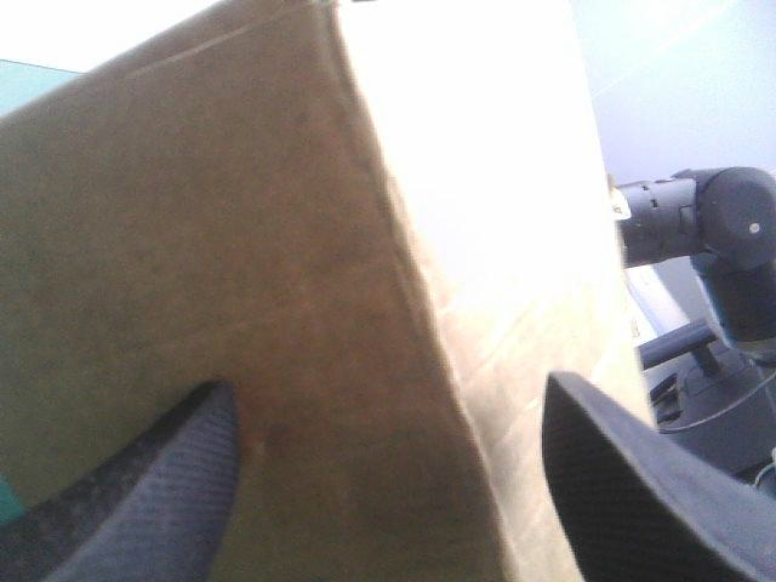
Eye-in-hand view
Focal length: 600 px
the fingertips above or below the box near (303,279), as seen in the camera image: Below.
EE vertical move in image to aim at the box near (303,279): Up.
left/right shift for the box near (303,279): Left 16 millimeters.
